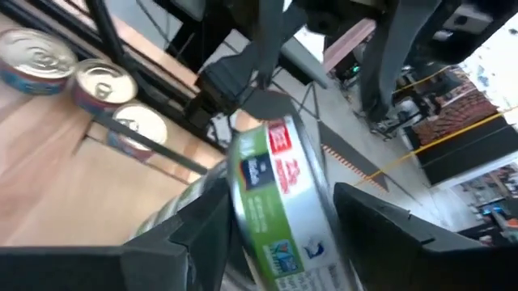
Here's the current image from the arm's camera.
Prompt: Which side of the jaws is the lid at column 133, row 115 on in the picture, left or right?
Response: left

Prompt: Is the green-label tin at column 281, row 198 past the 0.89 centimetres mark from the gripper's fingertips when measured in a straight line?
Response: yes

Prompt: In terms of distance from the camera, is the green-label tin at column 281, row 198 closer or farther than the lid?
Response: closer

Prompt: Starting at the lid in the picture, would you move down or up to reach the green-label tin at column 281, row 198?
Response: down

